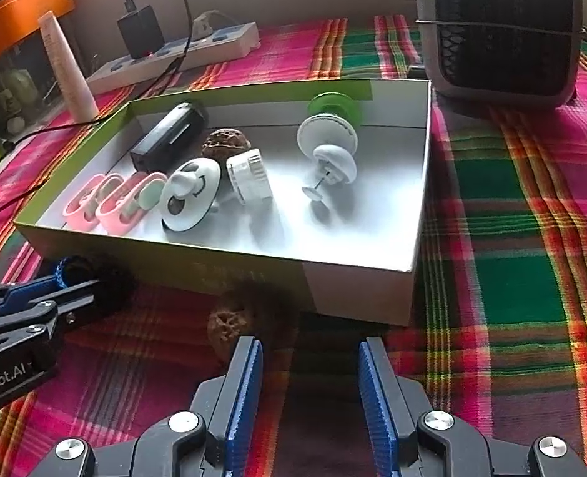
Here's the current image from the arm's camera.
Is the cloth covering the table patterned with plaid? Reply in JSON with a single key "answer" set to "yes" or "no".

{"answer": "yes"}

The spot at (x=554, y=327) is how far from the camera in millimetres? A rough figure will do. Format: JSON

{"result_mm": 124}

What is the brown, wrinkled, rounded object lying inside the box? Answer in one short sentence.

It looks like a walnut in its shell.

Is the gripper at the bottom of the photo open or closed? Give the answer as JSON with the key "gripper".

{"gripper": "open"}

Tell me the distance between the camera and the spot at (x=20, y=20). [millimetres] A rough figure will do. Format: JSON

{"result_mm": 388}

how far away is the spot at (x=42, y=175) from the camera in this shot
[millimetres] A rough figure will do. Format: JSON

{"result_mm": 325}

